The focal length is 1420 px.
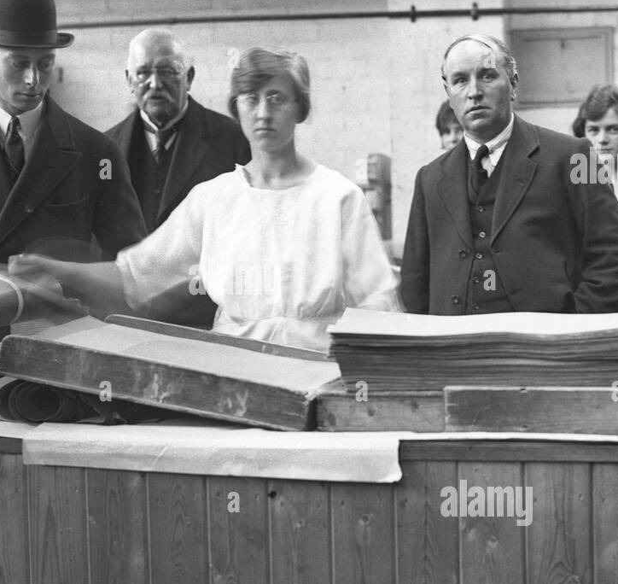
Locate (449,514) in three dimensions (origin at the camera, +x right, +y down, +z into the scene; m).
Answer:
(0.18, 0.29, 1.85)

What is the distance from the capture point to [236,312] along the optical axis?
2569mm

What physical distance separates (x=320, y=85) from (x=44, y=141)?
394cm

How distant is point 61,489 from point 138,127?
184 centimetres

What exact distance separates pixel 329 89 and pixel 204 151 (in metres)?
3.31

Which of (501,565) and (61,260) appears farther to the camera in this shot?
(61,260)

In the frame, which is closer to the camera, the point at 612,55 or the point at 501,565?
the point at 501,565

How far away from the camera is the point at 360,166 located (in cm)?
676

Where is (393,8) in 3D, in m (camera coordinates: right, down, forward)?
(0.39, -1.31, 6.64)

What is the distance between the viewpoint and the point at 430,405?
1.87 m

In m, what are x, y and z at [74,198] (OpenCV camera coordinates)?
(-0.50, -0.20, 3.00)

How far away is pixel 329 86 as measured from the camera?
684 cm

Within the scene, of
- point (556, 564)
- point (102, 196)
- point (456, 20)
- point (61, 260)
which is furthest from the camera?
point (456, 20)

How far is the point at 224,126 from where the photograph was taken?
364 cm

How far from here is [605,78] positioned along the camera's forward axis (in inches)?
261

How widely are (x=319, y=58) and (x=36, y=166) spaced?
156 inches

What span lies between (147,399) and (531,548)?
0.55 m

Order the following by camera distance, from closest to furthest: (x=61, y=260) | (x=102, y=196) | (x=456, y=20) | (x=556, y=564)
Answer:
1. (x=556, y=564)
2. (x=61, y=260)
3. (x=102, y=196)
4. (x=456, y=20)

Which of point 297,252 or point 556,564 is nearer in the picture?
point 556,564

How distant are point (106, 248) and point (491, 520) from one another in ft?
4.73

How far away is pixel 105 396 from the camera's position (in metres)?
1.94

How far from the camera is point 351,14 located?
21.6 feet

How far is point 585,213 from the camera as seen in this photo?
275 cm
